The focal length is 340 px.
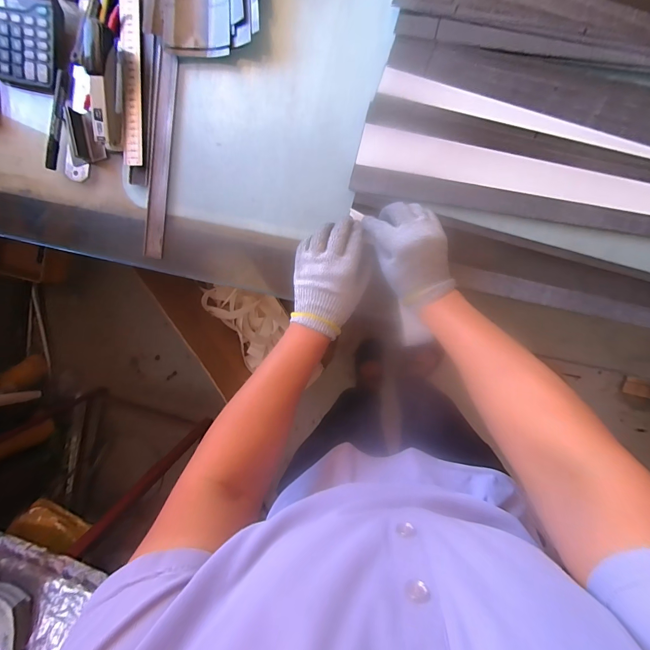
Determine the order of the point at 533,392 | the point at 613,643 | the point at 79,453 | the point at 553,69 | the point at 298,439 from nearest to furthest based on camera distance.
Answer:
the point at 613,643
the point at 533,392
the point at 553,69
the point at 298,439
the point at 79,453

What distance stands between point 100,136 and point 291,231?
303 mm

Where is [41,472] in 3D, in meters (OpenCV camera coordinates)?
(-1.194, 0.613, 1.408)

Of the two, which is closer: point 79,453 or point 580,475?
point 580,475

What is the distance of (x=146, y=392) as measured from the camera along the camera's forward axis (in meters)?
1.464

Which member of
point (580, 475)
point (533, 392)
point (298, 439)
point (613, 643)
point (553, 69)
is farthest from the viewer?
point (298, 439)

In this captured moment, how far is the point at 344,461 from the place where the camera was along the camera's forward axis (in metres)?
0.456

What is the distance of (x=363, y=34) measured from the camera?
0.443 meters

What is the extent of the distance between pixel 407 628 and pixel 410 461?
0.253 meters

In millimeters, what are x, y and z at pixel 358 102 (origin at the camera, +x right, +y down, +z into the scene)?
(43, -301, 450)

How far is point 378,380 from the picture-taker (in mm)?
1321

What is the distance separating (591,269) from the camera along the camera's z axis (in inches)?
17.81

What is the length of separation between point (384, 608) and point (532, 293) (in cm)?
41.1

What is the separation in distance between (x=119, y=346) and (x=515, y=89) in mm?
1508

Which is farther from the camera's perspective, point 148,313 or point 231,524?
point 148,313

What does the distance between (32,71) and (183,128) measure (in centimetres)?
25.8

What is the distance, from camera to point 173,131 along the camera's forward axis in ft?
1.569

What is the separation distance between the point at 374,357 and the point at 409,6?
1.049m

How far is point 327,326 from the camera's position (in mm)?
441

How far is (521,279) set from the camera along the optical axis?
48.5cm

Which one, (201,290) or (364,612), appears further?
(201,290)

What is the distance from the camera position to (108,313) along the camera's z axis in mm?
1402

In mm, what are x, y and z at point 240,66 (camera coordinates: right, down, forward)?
(-122, -368, 463)
